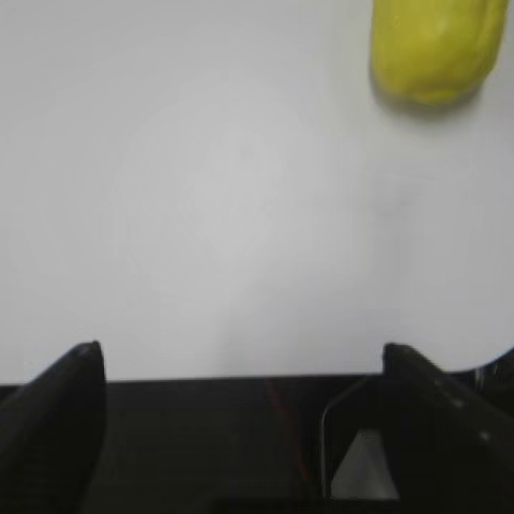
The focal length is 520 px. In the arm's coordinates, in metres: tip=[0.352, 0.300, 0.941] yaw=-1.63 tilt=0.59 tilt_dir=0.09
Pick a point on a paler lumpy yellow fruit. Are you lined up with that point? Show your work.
Paler lumpy yellow fruit: pixel (435, 47)
Spot straight below the gripper: (264, 372)
Error right in the picture ≈ 0.075 m
Error up in the picture ≈ 0.138 m
Picture right, in the arm's axes = (cos(yaw), sin(yaw)) = (cos(-1.63), sin(-1.63)) = (-0.059, -0.998)
Picture up, in the arm's axes = (-sin(yaw), cos(yaw)) = (0.998, -0.059)
Move = error right × picture right + error up × picture up = 0.075 × (-0.059, -0.998) + 0.138 × (0.998, -0.059) = (0.133, -0.083) m
Goal = tip + move = (0.352, 0.300) + (0.133, -0.083) = (0.485, 0.217) m
Length of the move = √(0.133² + (-0.083)²) = 0.157 m
Lined up (within 0.02 m)? 0.157 ≥ 0.02, so no
